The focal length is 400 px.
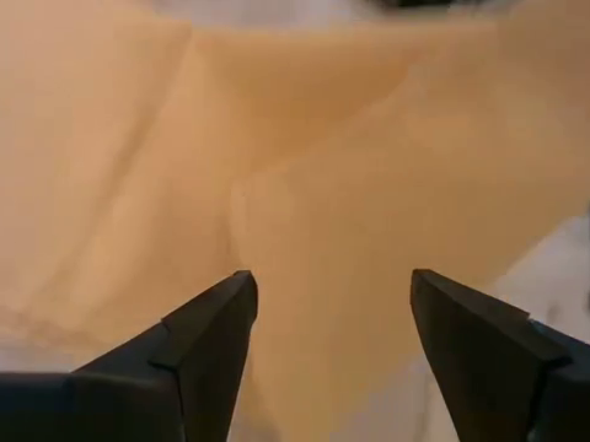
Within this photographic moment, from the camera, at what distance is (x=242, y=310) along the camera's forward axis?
0.092 metres

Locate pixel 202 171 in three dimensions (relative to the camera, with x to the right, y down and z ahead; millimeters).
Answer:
(-66, -36, 285)

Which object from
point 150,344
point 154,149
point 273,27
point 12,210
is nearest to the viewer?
point 150,344

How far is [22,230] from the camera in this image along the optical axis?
217 mm

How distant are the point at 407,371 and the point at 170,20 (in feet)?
1.106

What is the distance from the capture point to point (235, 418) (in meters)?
0.234

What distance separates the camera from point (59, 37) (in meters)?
0.271

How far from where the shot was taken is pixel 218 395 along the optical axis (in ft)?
0.252

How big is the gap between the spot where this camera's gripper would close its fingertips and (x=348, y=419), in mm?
195

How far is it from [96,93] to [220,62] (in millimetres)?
102

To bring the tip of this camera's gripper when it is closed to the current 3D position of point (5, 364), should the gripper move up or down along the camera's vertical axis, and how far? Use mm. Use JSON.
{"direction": "down", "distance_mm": 50}

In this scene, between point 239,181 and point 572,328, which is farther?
point 572,328

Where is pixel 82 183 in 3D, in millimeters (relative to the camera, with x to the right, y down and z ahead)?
(-130, -23, 242)

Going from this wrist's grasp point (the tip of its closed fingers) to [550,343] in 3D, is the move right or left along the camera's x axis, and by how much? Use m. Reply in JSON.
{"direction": "right", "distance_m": 0.033}

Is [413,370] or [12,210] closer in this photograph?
[12,210]

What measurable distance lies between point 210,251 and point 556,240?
43.4cm

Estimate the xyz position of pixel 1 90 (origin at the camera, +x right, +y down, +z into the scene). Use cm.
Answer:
(-17.8, -7.9, 23.9)

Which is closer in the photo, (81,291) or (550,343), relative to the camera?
(550,343)

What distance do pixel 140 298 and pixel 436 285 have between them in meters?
0.191

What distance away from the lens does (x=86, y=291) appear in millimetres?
221

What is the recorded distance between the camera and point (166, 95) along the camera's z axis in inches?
11.58

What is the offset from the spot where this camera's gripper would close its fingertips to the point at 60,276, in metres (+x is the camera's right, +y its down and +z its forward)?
(-0.139, 0.011, 0.109)

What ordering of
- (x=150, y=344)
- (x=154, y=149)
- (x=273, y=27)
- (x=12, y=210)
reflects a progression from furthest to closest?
(x=273, y=27) > (x=154, y=149) > (x=12, y=210) > (x=150, y=344)

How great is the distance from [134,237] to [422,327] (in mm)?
197

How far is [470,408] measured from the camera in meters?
0.078

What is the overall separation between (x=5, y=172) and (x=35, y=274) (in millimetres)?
63

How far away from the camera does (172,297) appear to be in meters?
0.243
